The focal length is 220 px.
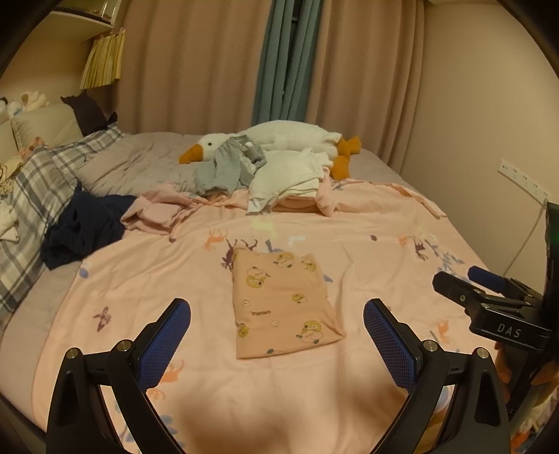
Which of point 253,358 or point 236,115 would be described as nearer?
point 253,358

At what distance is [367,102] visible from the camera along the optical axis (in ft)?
4.07

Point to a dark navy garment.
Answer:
(84, 227)

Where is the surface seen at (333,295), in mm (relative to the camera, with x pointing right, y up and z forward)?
(116, -119, 439)

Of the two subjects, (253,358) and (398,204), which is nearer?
(253,358)

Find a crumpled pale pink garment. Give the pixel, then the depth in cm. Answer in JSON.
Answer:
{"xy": [157, 215], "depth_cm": 52.4}

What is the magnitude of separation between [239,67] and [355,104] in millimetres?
846

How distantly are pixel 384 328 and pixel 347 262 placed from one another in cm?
46.9

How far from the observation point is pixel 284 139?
2.941 ft

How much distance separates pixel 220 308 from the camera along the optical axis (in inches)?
15.11

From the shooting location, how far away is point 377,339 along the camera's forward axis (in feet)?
0.30

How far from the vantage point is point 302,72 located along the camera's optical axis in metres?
1.08

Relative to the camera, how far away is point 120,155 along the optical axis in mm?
693

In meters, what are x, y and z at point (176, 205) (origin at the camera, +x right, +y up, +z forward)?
(-0.308, 0.100, 0.589)

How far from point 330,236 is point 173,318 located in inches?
22.55

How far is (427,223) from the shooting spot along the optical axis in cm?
76.9

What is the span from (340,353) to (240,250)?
291mm

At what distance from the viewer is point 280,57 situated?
1008 millimetres

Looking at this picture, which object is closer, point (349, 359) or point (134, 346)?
point (134, 346)
